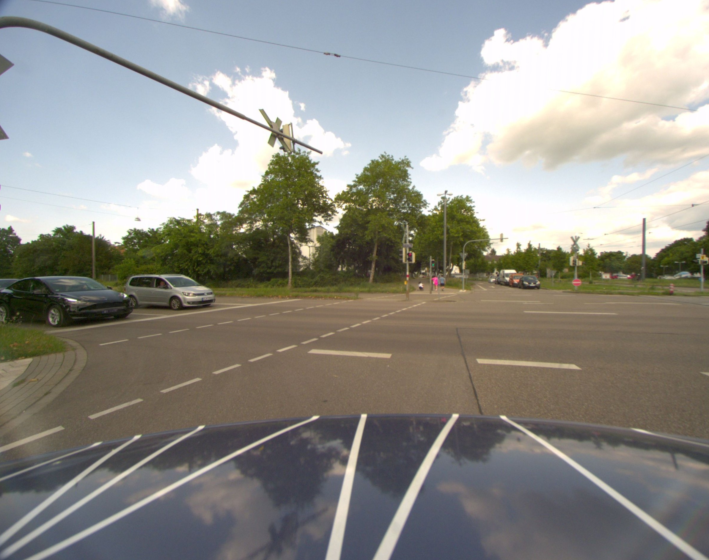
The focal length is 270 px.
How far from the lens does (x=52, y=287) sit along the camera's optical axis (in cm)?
1081

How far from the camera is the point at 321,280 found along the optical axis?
107ft

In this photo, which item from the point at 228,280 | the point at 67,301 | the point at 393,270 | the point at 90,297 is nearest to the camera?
the point at 67,301

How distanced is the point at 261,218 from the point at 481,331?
32.5 metres

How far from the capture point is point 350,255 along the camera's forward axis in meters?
36.4

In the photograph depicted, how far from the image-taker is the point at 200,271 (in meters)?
32.2

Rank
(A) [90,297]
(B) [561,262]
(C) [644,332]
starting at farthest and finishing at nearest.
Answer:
(B) [561,262] > (A) [90,297] > (C) [644,332]

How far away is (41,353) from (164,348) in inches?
90.6

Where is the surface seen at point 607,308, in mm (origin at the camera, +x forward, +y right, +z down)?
(12088, 11769, 1289)

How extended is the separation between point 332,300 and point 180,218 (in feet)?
95.3

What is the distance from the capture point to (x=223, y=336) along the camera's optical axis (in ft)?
25.0

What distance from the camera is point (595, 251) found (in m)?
41.4

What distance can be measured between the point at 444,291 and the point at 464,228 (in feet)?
49.4

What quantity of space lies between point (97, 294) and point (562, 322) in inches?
631

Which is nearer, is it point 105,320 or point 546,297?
point 105,320

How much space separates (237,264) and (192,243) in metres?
5.69

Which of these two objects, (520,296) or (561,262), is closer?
(520,296)

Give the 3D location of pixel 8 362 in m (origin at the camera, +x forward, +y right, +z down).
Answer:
(5.54, -6.72, 1.60)

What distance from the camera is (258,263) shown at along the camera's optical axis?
32384 millimetres

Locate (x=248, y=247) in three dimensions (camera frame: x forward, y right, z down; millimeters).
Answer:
(31028, -11815, -3672)

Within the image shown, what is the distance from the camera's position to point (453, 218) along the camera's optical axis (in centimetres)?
3822

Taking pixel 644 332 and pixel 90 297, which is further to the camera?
pixel 90 297

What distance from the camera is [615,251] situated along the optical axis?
238ft
